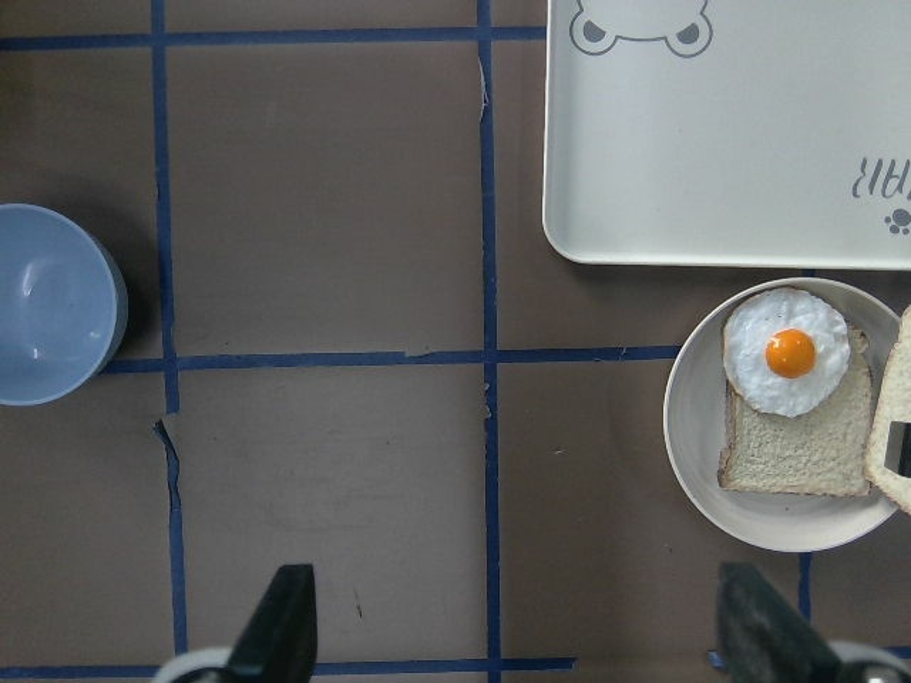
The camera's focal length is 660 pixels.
If the gripper were to line up with the plate @ <786, 522>, would it shift left or right?
Answer: Right
Is the plate @ <786, 522> beyond where the jaws end up after a 480 millimetres advance along their pointing direction?
Answer: No
The egg @ <786, 337>, left of the hand or right of it?
Answer: Right
so is the bread @ <812, 451> left of the tool tip or what
Answer: No
What is the projected distance from the fingertips to the egg @ <786, 337> along the approach direction? Roughly is fine. Don't use digits.
Answer: Three hundred eight millimetres
Does the hand have to go higher or lower in its camera image to point at the egg @ <786, 337>?
Answer: Up
